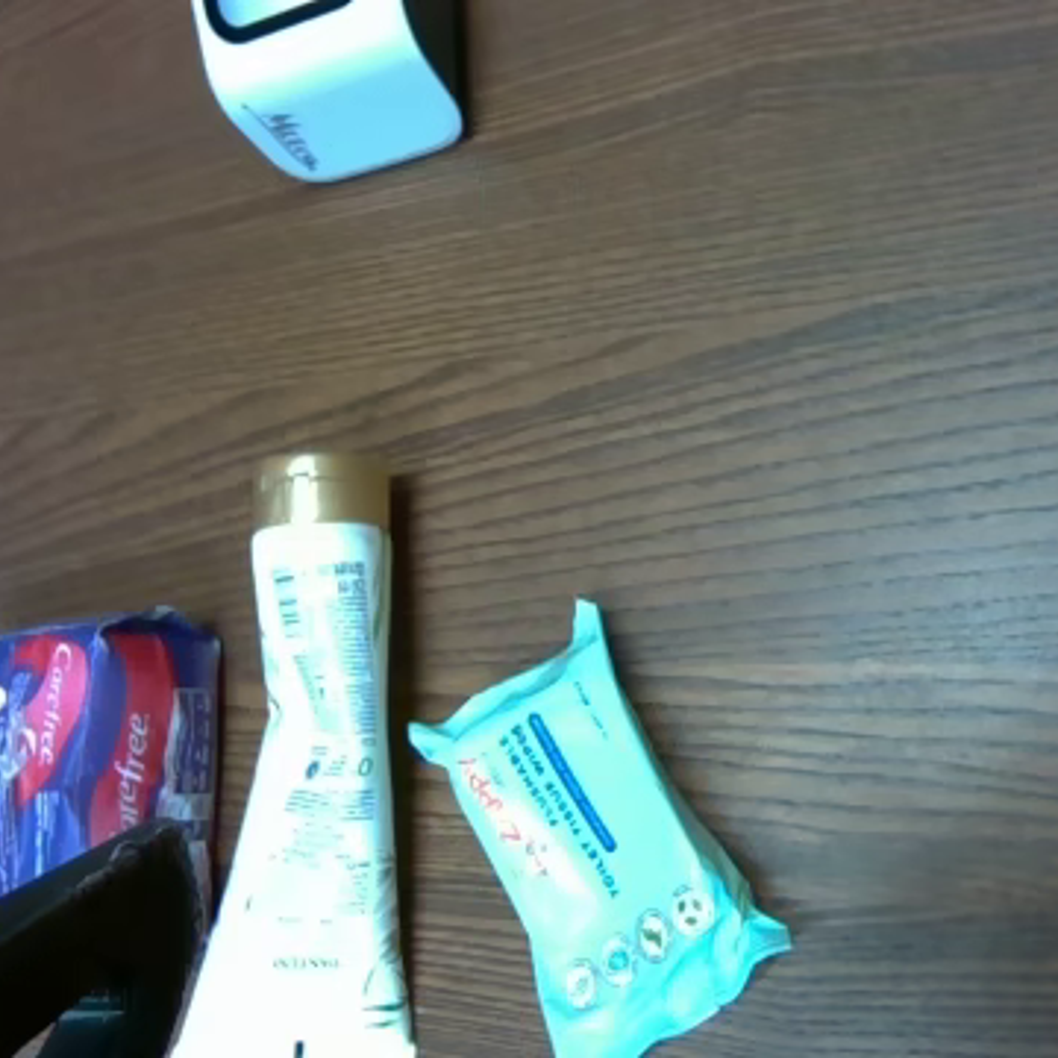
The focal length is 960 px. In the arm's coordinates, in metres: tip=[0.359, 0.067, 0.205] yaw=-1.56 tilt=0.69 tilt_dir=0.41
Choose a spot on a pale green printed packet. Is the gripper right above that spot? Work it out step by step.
Pale green printed packet: at (650, 930)
Spot straight below the gripper: (871, 771)
Error right in the image ~ -0.062 m
Error up in the image ~ -0.045 m
Image right, in the arm's axes = (cos(yaw), sin(yaw)) = (cos(-1.56), sin(-1.56)) = (0.011, -1.000)
Image up, in the arm's axes = (-sin(yaw), cos(yaw)) = (1.000, 0.011)
Move = error right * image right + error up * image up = -0.062 * (0.011, -1.000) + (-0.045) * (1.000, 0.011) = (-0.046, 0.062) m
Target = tip + move = (0.359, 0.067) + (-0.046, 0.062) = (0.313, 0.129) m
Distance to move = sqrt((-0.046)**2 + 0.062**2) = 0.077 m
Lined up (within 0.02 m)? 0.077 >= 0.02, so no
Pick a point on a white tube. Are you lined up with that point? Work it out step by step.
White tube: at (298, 994)
Spot straight below the gripper: (871, 771)
Error right in the image ~ -0.183 m
Error up in the image ~ -0.073 m
Image right, in the arm's axes = (cos(yaw), sin(yaw)) = (cos(-1.56), sin(-1.56)) = (0.011, -1.000)
Image up, in the arm's axes = (-sin(yaw), cos(yaw)) = (1.000, 0.011)
Move = error right * image right + error up * image up = -0.183 * (0.011, -1.000) + (-0.073) * (1.000, 0.011) = (-0.075, 0.182) m
Target = tip + move = (0.359, 0.067) + (-0.075, 0.182) = (0.284, 0.249) m
Distance to move = sqrt((-0.075)**2 + 0.182**2) = 0.197 m
Lined up (within 0.02 m)? 0.197 >= 0.02, so no
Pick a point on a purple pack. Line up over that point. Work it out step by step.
Purple pack: at (51, 718)
Spot straight below the gripper: (871, 771)
Error right in the image ~ -0.272 m
Error up in the image ~ 0.015 m
Image right, in the arm's axes = (cos(yaw), sin(yaw)) = (cos(-1.56), sin(-1.56)) = (0.011, -1.000)
Image up, in the arm's axes = (-sin(yaw), cos(yaw)) = (1.000, 0.011)
Move = error right * image right + error up * image up = -0.272 * (0.011, -1.000) + 0.015 * (1.000, 0.011) = (0.012, 0.272) m
Target = tip + move = (0.359, 0.067) + (0.012, 0.272) = (0.371, 0.339) m
Distance to move = sqrt(0.012**2 + 0.272**2) = 0.272 m
Lined up already (within 0.02 m)? 0.272 >= 0.02, so no
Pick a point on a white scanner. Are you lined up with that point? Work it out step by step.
White scanner: at (330, 72)
Spot straight below the gripper: (871, 771)
Error right in the image ~ -0.181 m
Error up in the image ~ 0.251 m
Image right, in the arm's axes = (cos(yaw), sin(yaw)) = (cos(-1.56), sin(-1.56)) = (0.011, -1.000)
Image up, in the arm's axes = (-sin(yaw), cos(yaw)) = (1.000, 0.011)
Move = error right * image right + error up * image up = -0.181 * (0.011, -1.000) + 0.251 * (1.000, 0.011) = (0.249, 0.184) m
Target = tip + move = (0.359, 0.067) + (0.249, 0.184) = (0.608, 0.251) m
Distance to move = sqrt(0.249**2 + 0.184**2) = 0.310 m
Lined up (within 0.02 m)? 0.310 >= 0.02, so no
